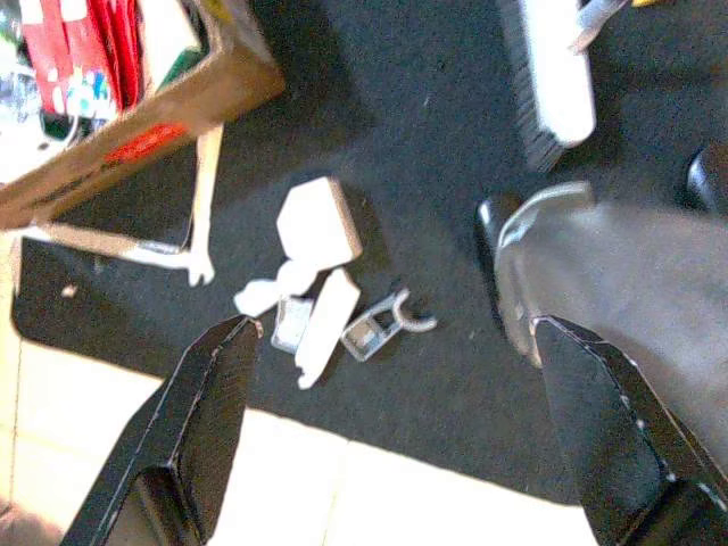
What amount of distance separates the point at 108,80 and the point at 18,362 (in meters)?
0.57

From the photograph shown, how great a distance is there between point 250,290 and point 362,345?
0.17m

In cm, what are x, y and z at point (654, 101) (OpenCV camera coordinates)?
(33.8, -19.7, 54.1)

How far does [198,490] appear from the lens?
0.238 ft

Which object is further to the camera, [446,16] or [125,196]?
[125,196]

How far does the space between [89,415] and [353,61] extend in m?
0.70

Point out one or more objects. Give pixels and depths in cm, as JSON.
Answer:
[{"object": "pale tiles", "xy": [341, 499], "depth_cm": 70.3}]

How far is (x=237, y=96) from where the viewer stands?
0.54 metres

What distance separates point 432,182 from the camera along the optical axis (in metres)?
0.59

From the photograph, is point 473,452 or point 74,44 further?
point 473,452

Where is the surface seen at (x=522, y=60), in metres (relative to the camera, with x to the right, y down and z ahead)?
(0.183, -0.246, 0.544)

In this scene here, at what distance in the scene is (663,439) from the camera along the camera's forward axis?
0.221 ft

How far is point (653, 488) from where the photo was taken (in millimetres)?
67

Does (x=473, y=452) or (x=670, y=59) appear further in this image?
(x=473, y=452)

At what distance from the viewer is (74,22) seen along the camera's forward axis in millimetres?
495

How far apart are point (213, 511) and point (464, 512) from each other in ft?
2.27

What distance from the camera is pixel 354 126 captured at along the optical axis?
1.946 feet

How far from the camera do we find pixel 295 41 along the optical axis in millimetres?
586
